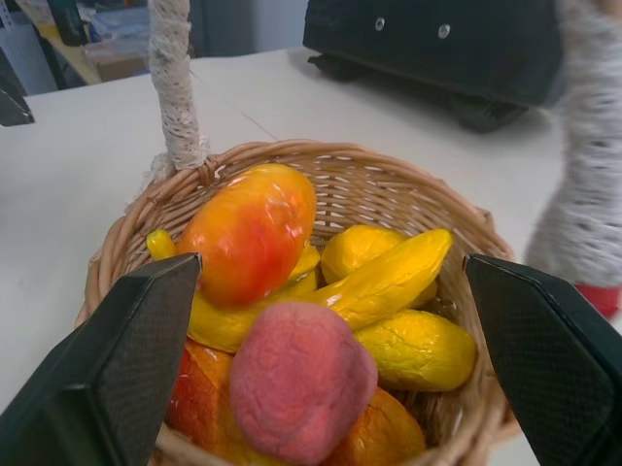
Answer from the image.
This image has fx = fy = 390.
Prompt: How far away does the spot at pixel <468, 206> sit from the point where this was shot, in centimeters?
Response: 23.0 centimeters

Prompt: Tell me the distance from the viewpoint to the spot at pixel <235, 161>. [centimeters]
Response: 23.2 centimeters

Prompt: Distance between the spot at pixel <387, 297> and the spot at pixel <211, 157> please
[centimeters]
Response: 12.8 centimeters

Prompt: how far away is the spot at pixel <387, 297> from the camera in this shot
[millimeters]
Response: 203 millimeters

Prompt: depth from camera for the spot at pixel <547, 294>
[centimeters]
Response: 7.0 centimeters

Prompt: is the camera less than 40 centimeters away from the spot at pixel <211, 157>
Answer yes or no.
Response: yes

